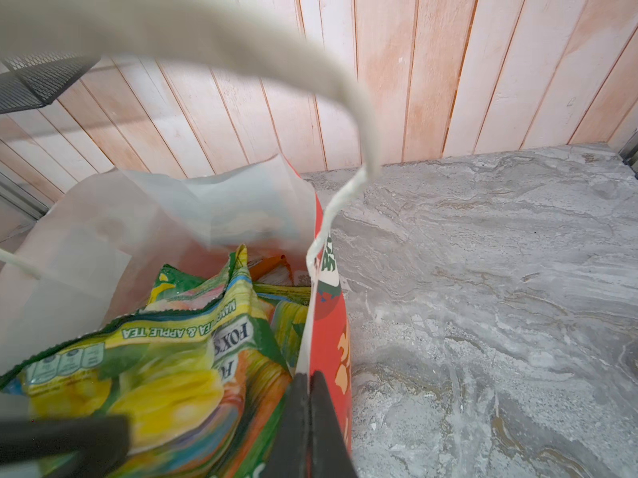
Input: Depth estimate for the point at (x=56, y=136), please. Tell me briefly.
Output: Measured from the camera, the point at (x=56, y=136) is 47 cm away.
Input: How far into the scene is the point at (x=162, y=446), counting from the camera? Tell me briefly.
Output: The estimated depth of the point at (x=162, y=446) from the camera is 10 cm.
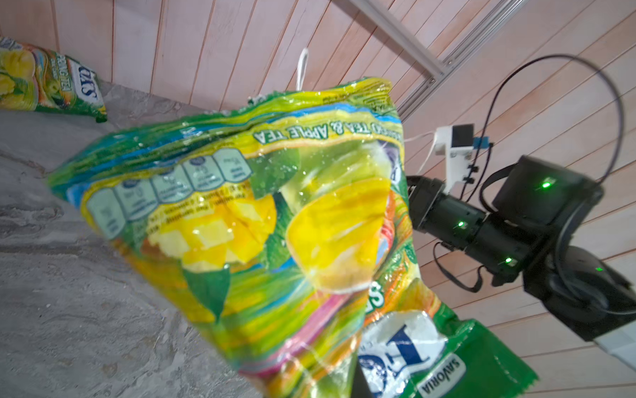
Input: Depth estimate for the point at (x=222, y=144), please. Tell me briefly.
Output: Measured from the camera, the point at (x=222, y=144) is 8 cm away.
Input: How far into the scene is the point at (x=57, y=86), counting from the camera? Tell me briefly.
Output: The estimated depth of the point at (x=57, y=86) from the camera is 39 cm.
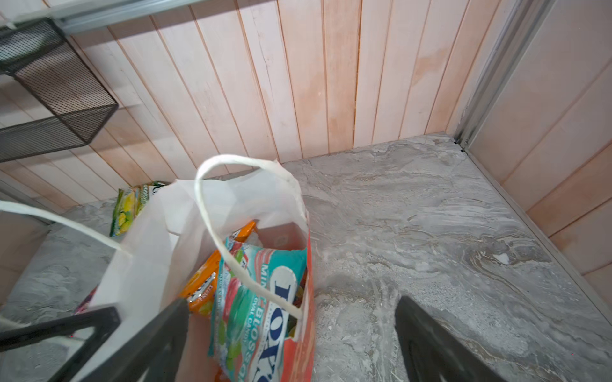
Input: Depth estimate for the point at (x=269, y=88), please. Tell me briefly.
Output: Measured from the camera, the point at (x=269, y=88) is 45 cm away.
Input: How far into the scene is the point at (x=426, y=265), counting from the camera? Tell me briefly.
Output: The estimated depth of the point at (x=426, y=265) from the camera is 38 cm.
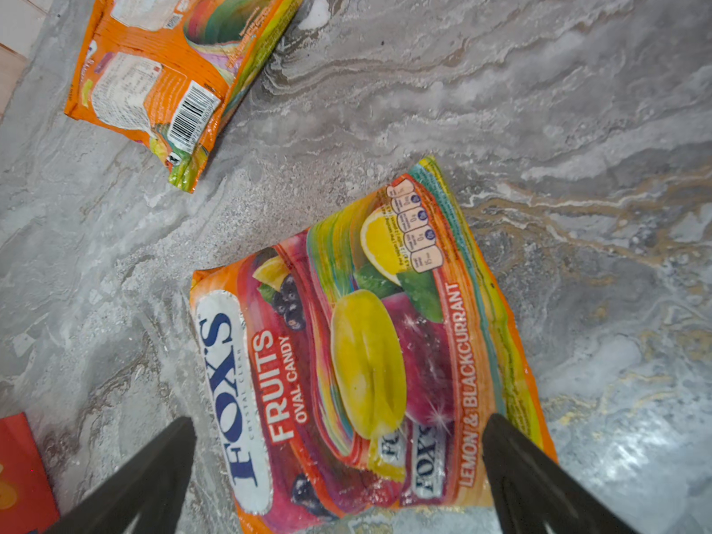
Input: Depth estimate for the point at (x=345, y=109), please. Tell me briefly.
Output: Measured from the camera, the point at (x=345, y=109) is 17 cm away.
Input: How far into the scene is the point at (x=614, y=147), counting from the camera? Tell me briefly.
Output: The estimated depth of the point at (x=614, y=147) from the camera is 13 cm.
